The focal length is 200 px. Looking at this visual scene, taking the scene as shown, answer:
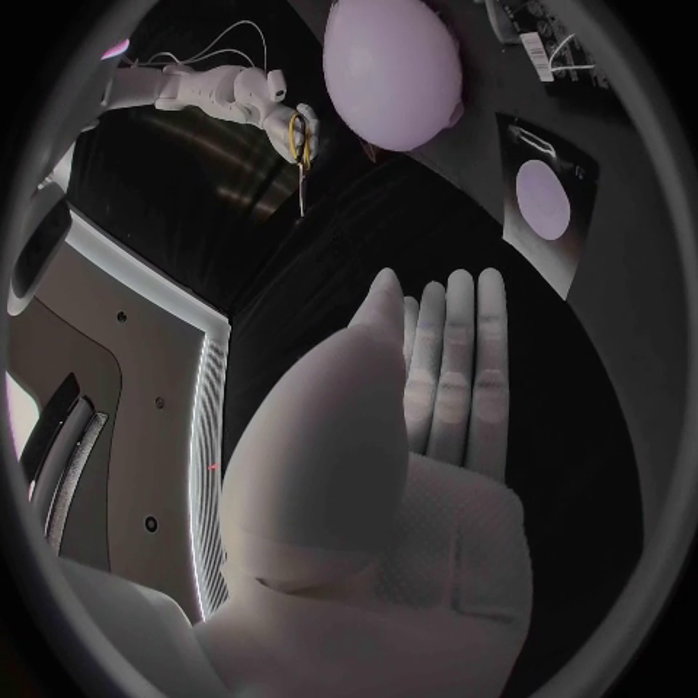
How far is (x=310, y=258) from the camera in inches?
44.32

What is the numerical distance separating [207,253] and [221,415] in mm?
984

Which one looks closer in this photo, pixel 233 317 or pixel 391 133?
pixel 391 133

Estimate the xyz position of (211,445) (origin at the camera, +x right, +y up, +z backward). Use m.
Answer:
(-0.948, -0.524, -1.077)

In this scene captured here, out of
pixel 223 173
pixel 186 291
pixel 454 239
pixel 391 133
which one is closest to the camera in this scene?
pixel 391 133

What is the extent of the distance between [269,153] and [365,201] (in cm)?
70.1

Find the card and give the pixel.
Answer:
(550, 204)

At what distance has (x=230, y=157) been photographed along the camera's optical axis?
2.922 ft

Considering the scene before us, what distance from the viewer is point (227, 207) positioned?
1078 millimetres

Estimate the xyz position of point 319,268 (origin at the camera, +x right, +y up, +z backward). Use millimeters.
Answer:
(-178, 356, -1036)

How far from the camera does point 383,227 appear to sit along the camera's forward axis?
2.720 ft

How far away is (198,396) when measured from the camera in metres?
1.143

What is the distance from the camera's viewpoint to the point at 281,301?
3.865ft

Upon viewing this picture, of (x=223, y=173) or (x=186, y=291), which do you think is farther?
(x=186, y=291)

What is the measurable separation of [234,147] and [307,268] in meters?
0.824

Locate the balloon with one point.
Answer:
(390, 66)

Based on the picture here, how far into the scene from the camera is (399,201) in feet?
2.680

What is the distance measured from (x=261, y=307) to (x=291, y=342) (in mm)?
548

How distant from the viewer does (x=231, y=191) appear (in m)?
1.027
